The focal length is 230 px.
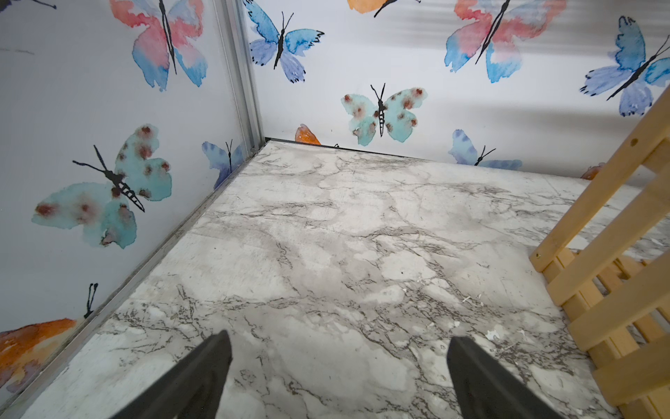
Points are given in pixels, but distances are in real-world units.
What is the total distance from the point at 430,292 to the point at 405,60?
0.348m

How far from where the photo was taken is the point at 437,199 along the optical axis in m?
0.349

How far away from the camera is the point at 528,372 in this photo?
187 mm

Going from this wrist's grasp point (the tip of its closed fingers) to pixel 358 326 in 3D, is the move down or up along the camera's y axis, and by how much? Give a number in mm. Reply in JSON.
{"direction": "down", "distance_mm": 44}

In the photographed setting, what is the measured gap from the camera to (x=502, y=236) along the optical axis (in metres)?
0.297

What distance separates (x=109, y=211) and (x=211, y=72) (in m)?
0.258

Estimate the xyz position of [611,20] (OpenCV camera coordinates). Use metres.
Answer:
(0.370, -0.245, 0.318)

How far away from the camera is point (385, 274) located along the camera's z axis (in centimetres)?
25.0

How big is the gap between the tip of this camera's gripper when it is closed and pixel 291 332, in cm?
12.4

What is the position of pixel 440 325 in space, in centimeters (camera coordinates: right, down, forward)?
(9.3, 9.5, 21.3)

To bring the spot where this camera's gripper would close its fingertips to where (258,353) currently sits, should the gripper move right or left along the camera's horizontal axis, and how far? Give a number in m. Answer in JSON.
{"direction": "left", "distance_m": 0.065}

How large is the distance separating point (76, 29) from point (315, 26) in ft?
0.981

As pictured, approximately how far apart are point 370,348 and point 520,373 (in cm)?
11.9

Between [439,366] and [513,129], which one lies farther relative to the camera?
[513,129]

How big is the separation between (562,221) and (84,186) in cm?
50.5

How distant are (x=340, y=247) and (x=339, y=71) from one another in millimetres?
311

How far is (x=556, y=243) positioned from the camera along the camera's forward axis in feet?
0.794

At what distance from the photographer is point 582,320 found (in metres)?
0.201

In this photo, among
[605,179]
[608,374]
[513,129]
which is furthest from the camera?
[513,129]

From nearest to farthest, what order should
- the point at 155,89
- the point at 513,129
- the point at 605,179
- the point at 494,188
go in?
the point at 605,179, the point at 155,89, the point at 494,188, the point at 513,129

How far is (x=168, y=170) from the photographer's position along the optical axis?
345 millimetres

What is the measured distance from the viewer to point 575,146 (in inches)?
15.83

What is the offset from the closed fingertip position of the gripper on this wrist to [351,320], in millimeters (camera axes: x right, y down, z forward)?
(12, 40, 118)

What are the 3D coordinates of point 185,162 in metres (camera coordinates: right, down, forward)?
(-0.242, -0.076, 0.373)

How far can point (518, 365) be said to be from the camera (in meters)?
0.191

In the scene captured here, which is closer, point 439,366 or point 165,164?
point 439,366

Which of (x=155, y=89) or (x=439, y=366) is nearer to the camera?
(x=439, y=366)
